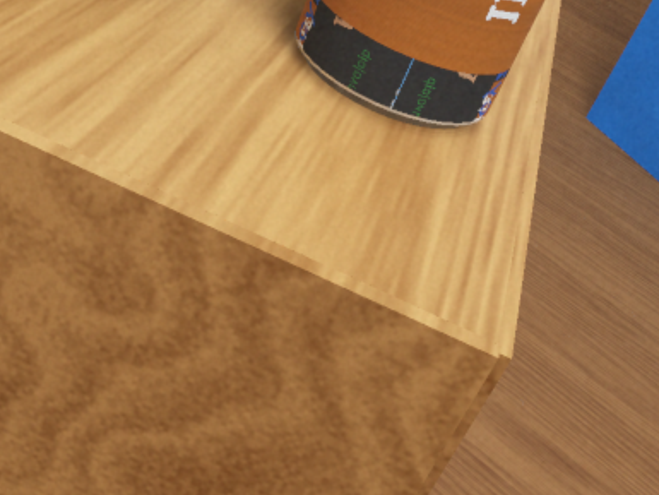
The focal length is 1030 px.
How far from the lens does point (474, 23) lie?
32.2 centimetres

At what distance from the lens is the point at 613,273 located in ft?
4.560

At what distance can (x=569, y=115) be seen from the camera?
1.811 metres

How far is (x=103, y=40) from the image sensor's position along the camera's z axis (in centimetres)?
31.4
